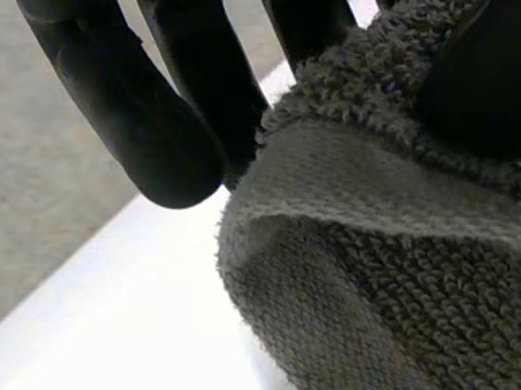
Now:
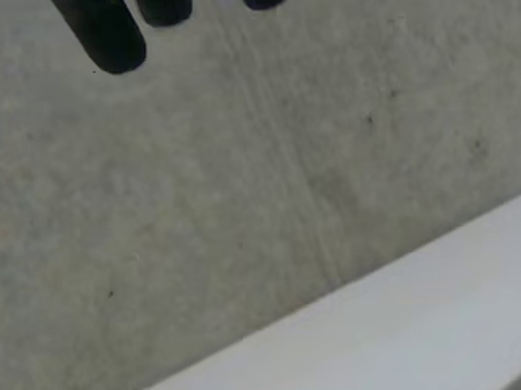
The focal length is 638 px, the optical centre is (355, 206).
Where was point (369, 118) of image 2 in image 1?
out of view
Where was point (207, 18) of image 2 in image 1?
out of view
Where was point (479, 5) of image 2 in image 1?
out of view
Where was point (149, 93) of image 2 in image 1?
out of view
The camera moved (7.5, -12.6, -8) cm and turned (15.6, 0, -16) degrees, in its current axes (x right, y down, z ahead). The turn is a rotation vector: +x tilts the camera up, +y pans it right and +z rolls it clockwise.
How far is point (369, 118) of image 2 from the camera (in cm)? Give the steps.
Same point in image 1: out of view, so can't triangulate
Estimated depth ≈ 68.3 cm
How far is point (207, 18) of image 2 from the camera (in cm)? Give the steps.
Same point in image 1: out of view, so can't triangulate
Estimated depth ≈ 61.6 cm
